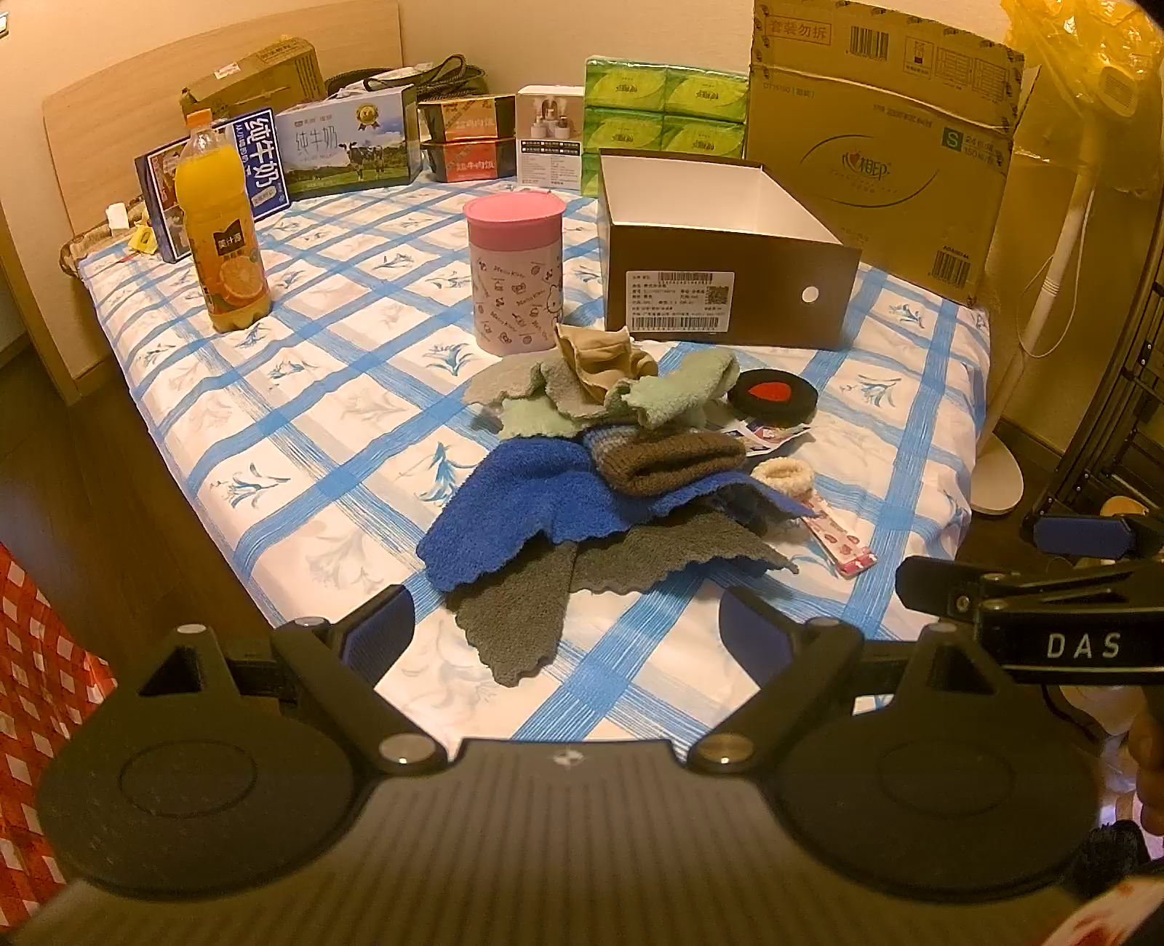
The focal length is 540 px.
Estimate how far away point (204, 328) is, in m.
0.564
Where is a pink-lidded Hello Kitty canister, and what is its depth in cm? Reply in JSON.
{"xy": [514, 273], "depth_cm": 44.5}
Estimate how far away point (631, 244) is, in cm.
44.9
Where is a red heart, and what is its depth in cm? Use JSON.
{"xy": [770, 396], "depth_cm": 44.0}
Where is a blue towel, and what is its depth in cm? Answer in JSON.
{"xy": [508, 501], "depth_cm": 32.9}
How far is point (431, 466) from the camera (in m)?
0.396
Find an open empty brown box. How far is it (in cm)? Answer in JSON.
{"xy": [727, 290], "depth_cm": 47.5}
